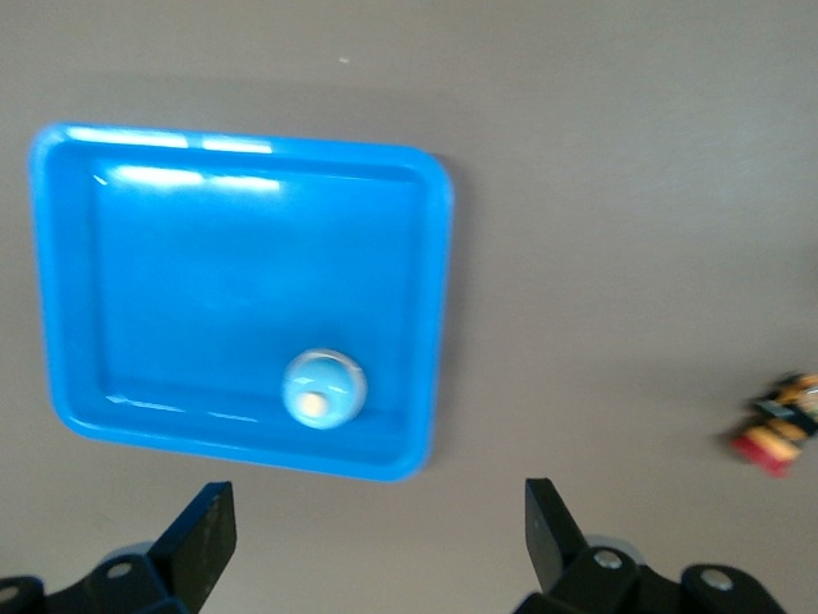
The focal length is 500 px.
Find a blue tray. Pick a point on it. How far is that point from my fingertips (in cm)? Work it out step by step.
Where the fingertips would meet: at (379, 489), depth ≈ 16.4 cm
Blue tray: at (206, 259), depth ≈ 41.2 cm
Forward = object depth − fingertip depth = 41.2 − 16.4 = 24.8 cm
Right of the fingertips ≈ -16.1 cm
Down from the fingertips ≈ -10.2 cm
Total distance = √(forward² + right² + down²) = √(24.8² + (-16.1)² + (-10.2)²) = 31.3 cm
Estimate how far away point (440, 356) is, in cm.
40.8
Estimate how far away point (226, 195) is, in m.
0.398
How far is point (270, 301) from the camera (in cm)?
41.4
